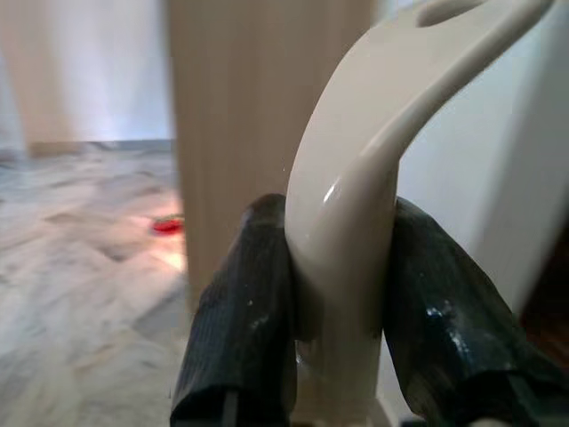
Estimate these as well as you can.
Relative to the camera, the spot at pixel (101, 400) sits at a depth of 91.7 centimeters.
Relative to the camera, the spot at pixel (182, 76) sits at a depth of 81.2 centimeters.
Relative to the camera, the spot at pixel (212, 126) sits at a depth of 85.6 centimeters.
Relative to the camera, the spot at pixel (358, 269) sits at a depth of 6.3 centimeters.
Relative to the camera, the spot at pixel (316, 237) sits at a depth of 6.2 centimeters.
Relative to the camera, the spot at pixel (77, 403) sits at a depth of 90.6 centimeters.
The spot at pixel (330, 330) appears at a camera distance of 7.1 centimeters.
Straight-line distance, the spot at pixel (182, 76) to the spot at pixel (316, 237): 84.3 centimeters.
